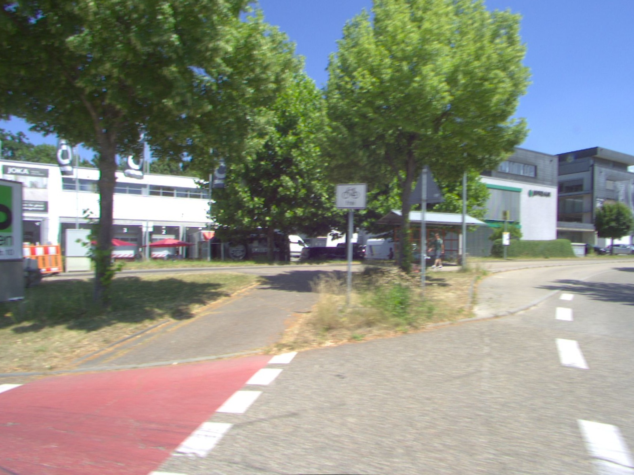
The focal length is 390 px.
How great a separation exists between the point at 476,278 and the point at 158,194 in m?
48.4

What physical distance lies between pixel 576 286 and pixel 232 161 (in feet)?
40.7

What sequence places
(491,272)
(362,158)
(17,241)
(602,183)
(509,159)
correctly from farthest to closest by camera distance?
1. (602,183)
2. (491,272)
3. (509,159)
4. (362,158)
5. (17,241)

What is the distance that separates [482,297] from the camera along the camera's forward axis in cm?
967

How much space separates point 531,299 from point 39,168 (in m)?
43.6

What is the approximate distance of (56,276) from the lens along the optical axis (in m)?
13.4

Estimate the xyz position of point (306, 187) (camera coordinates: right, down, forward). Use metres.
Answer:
(-0.47, -2.30, 18.57)

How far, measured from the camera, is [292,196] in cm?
1859

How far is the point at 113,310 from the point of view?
7697 mm

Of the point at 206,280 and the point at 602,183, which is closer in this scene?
the point at 206,280

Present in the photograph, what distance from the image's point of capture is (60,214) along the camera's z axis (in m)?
39.0

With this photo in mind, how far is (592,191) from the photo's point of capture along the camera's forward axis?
250ft

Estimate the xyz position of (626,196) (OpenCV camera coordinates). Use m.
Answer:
(32.92, -4.24, 40.37)

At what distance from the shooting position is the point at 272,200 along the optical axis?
21646 mm

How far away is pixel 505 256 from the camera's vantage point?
29191 millimetres

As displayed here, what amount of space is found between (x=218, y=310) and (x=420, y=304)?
167 inches

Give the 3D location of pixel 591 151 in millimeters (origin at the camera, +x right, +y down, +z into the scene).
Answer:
(55806, -16770, 77503)

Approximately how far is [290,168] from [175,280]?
865cm

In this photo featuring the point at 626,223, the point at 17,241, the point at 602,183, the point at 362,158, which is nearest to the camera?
the point at 17,241

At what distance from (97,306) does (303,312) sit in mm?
3930

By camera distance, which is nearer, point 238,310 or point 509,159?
point 238,310

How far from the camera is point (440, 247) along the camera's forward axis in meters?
18.8

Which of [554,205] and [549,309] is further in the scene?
[554,205]
